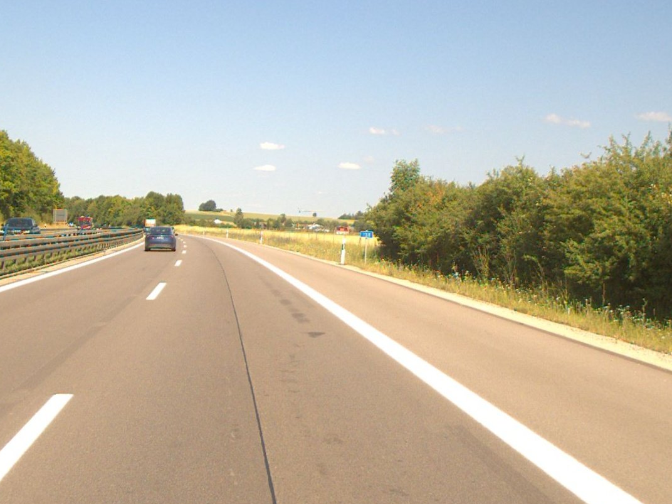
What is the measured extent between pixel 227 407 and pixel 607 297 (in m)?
14.1

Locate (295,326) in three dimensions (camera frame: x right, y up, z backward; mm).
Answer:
(-619, -1089, -15488)

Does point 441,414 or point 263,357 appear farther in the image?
point 263,357

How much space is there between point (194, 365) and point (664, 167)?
12.6 meters

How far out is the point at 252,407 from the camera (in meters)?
8.53

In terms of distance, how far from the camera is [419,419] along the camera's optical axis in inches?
327

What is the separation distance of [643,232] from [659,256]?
1.65ft

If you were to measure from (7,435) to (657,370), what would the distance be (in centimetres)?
737

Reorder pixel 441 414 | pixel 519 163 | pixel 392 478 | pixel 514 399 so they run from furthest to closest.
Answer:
pixel 519 163
pixel 514 399
pixel 441 414
pixel 392 478

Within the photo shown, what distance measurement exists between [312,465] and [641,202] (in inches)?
594

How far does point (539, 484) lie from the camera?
6.21 m

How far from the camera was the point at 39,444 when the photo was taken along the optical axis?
691 cm

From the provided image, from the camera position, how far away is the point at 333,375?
1047 cm

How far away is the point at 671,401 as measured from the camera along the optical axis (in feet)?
30.8

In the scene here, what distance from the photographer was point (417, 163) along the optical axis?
47.3 metres

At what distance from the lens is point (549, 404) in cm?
918

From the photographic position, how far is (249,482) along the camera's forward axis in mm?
6176

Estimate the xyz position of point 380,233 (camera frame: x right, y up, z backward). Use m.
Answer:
(2.14, 0.86, -49.17)

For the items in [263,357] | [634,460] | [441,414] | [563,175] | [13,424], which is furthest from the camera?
[563,175]

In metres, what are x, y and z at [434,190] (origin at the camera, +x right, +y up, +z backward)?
(3.92, 2.34, -41.11)

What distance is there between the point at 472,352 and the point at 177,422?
18.7 feet

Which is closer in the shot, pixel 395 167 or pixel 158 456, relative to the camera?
pixel 158 456

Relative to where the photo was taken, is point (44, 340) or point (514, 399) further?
point (44, 340)
